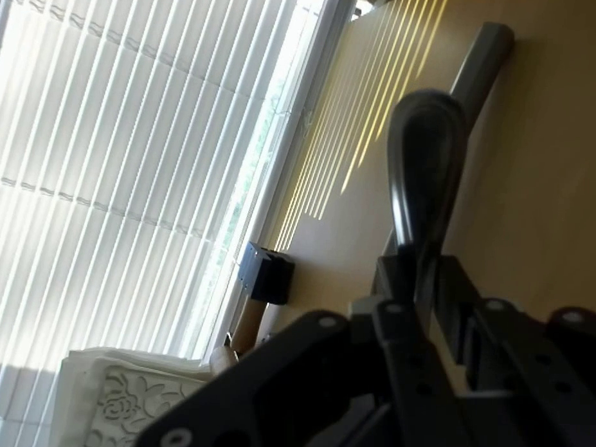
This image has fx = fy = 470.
In three-dimensional space, how far apart are the knife located at <426, 147> and the point at <542, 79> in inches? Number only.
5.5
The knife located at <426, 147> is how far from the camera in inches? Number only.
5.9
Tell me which of the point at <310, 305> and the point at <542, 79> is more distant from the lens.
point at <310, 305>
Estimate the real-world distance between the point at <461, 235> and the point at <62, 211>. Use inches. Number only.
20.8
how far away is the point at <150, 44> from the camera in this shot
Use inches. Number only.
23.9
How far back from the lens is the point at <6, 74> in inches? Number only.
22.8
Give me the depth of the point at <461, 235>. Use inches. Number only.
10.6
